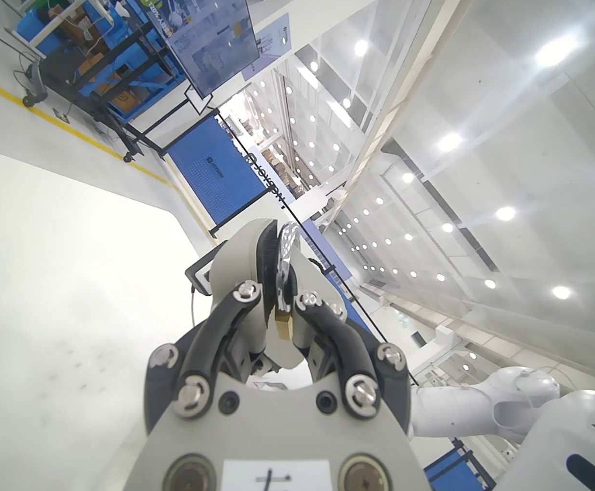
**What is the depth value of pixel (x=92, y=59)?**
Its depth is about 187.0 cm.

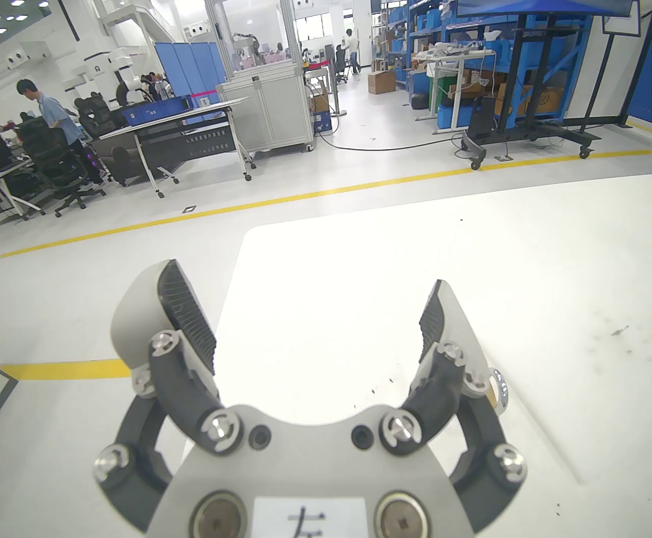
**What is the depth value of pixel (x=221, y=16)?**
Its depth is about 251.6 cm.

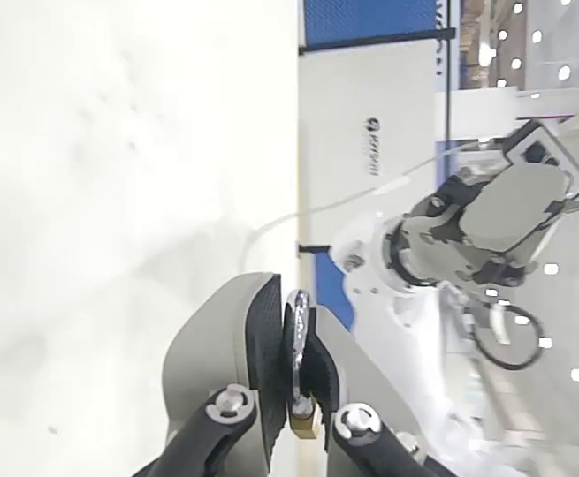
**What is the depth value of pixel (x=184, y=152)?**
Its depth is about 35.7 cm.

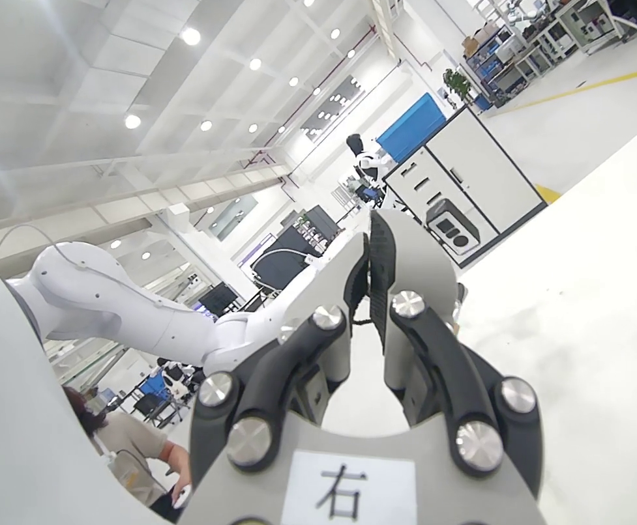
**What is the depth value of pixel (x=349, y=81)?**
Its depth is about 569.8 cm.

